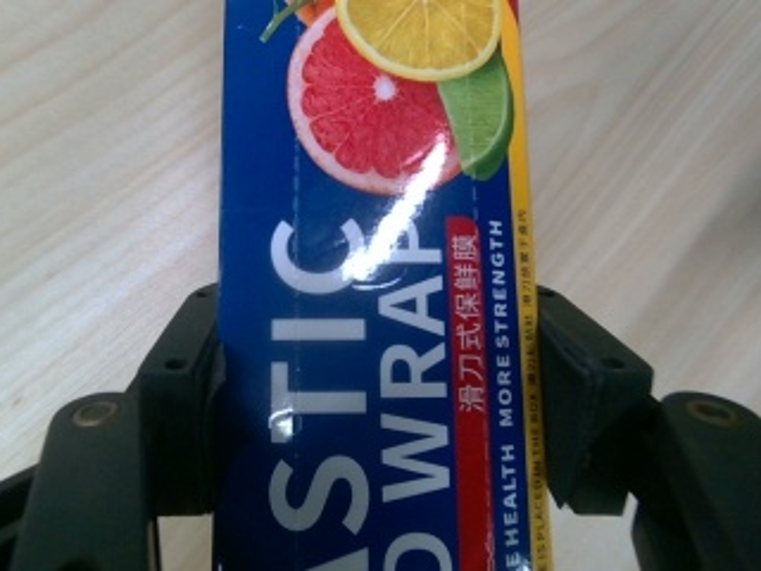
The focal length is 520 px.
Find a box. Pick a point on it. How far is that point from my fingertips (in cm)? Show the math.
Where the fingertips would meet: at (365, 315), depth: about 11.2 cm
Box: at (379, 429), depth: about 7.8 cm
Forward = object depth - fingertip depth = 7.8 - 11.2 = -3.4 cm
Right of the fingertips: about -0.1 cm
Down from the fingertips: about 1.5 cm
Straight-line distance = sqrt(forward^2 + right^2 + down^2) = sqrt((-3.4)^2 + (-0.1)^2 + 1.5^2) = 3.7 cm
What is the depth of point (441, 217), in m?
0.08
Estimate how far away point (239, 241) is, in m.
0.08
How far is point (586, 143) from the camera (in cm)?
19.5
